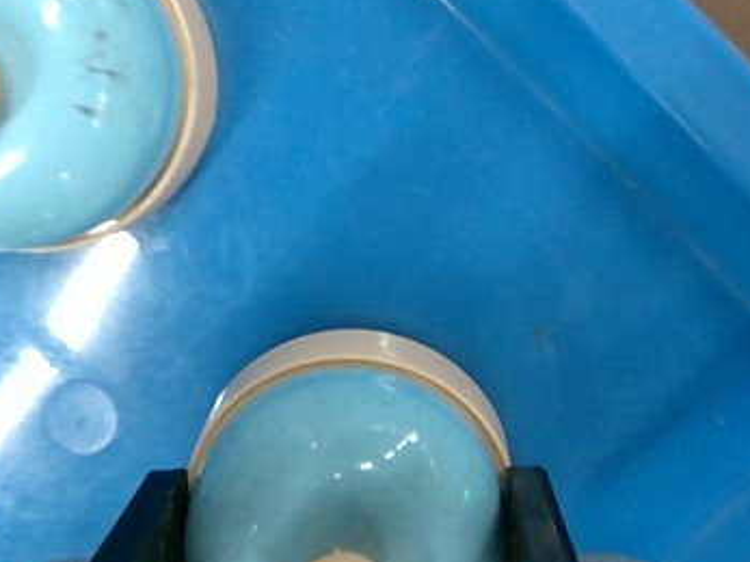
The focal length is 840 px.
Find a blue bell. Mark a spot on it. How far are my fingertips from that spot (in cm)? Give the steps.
Where the fingertips would meet: at (345, 504), depth ~ 16.4 cm
Blue bell: at (344, 539), depth ~ 12.9 cm
Ahead = object depth - fingertip depth = 12.9 - 16.4 = -3.5 cm
Right of the fingertips ~ 0.2 cm
Down from the fingertips ~ -0.7 cm
Distance = sqrt(ahead**2 + right**2 + down**2) = sqrt((-3.5)**2 + 0.2**2 + (-0.7)**2) = 3.6 cm
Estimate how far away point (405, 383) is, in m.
0.144
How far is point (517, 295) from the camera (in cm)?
16.6
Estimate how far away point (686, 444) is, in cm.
16.9
